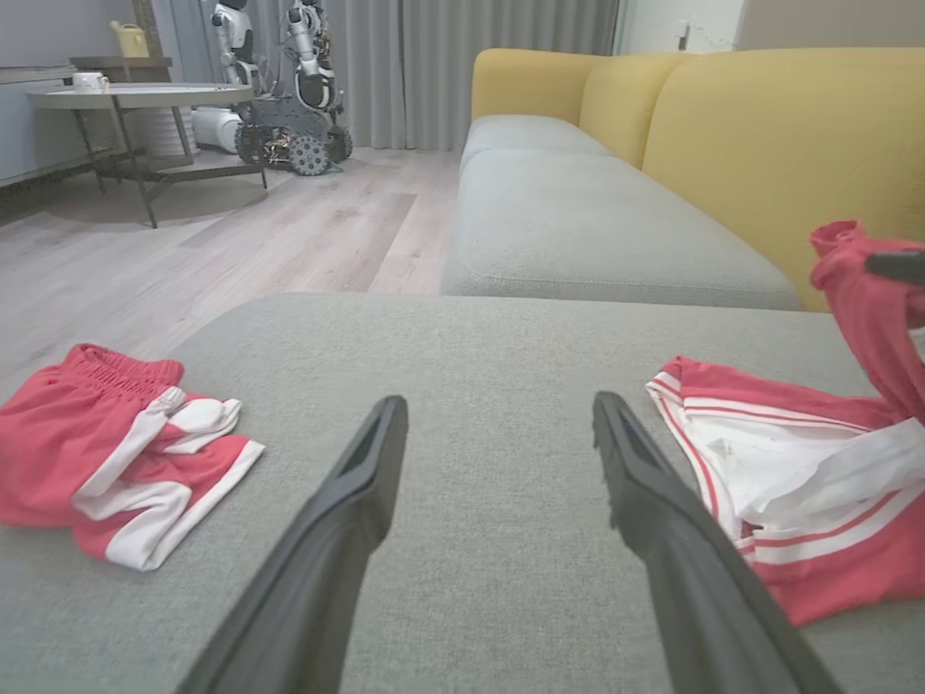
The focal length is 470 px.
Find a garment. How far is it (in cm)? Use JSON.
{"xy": [105, 456], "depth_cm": 24.8}
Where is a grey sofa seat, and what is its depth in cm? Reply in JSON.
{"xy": [503, 608], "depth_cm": 23.4}
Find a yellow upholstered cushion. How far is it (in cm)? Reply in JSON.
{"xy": [627, 78], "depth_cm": 179.5}
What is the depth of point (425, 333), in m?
0.446
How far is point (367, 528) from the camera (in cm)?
8.2
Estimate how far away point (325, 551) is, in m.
0.069
